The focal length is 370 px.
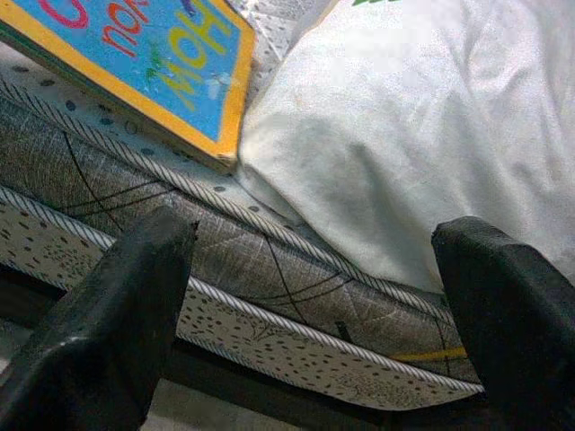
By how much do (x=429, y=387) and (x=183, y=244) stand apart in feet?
1.055

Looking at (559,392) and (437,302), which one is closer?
(559,392)

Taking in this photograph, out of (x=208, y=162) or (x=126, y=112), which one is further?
(x=208, y=162)

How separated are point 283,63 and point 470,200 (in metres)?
0.156

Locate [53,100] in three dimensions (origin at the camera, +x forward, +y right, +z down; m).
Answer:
(0.230, -0.149, -0.070)

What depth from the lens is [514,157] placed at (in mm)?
211

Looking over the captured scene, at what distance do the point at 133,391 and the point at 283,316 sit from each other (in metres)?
0.232

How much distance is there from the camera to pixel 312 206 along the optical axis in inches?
9.62

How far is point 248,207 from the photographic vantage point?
0.260 m

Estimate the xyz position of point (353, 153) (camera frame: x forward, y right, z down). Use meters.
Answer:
(0.224, 0.040, -0.036)

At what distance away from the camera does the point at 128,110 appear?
0.215 meters

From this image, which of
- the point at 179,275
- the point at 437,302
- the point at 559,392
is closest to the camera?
the point at 559,392

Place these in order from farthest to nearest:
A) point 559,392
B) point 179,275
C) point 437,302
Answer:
point 437,302 → point 179,275 → point 559,392

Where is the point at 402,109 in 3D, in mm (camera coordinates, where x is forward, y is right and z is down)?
(217, 68, -61)

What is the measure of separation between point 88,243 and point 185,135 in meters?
0.112

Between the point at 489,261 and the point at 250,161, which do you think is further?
the point at 250,161

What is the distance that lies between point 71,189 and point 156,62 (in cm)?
10.1

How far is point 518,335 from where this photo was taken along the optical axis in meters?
0.068

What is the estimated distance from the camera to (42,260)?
1.035 ft

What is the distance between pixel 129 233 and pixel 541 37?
11.03 inches

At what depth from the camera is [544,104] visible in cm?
21.4

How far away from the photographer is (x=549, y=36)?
0.239m

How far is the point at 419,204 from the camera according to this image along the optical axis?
22.3 cm
